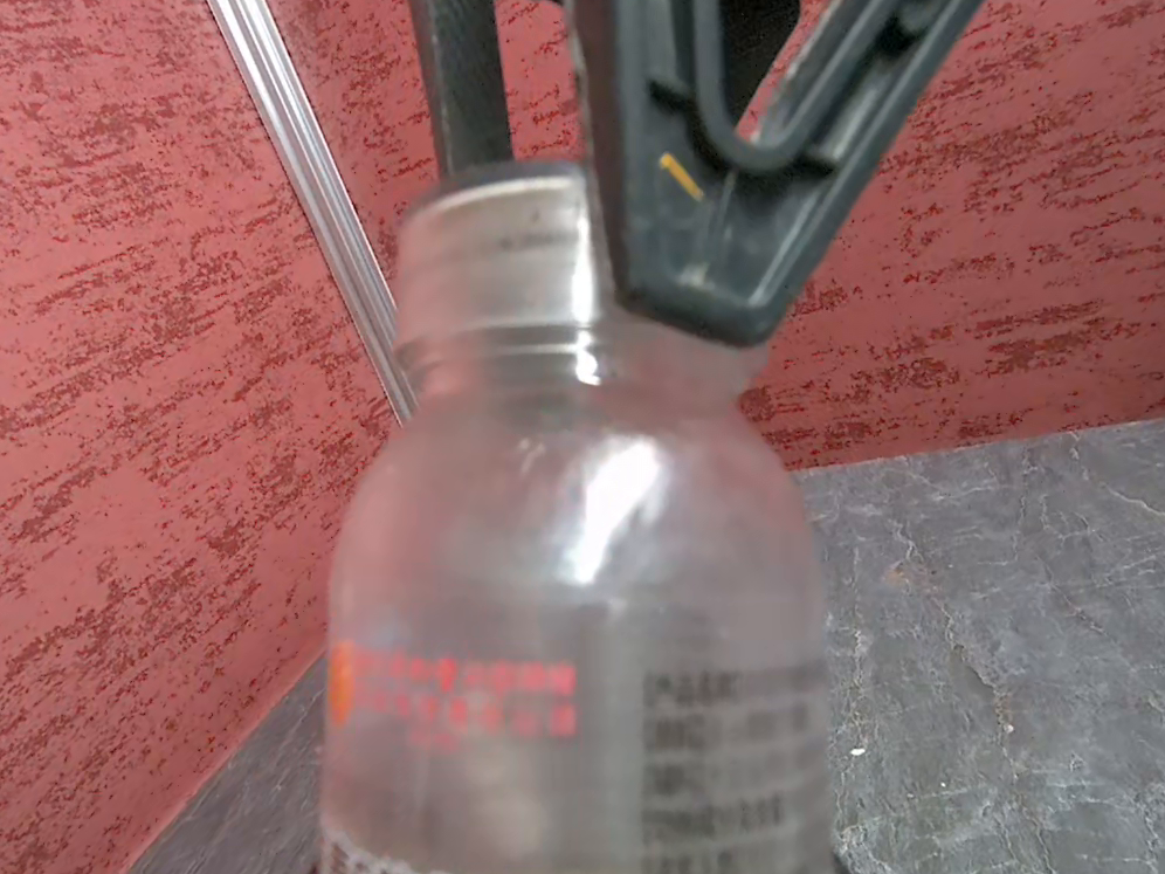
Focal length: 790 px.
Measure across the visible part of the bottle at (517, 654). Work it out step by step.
Real size ≈ 4.5 cm
Edges: (330, 654), (825, 654)
Size in the image = 825 − 330 = 495 px
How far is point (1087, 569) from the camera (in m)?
0.414
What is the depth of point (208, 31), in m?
0.682
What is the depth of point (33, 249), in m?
0.527
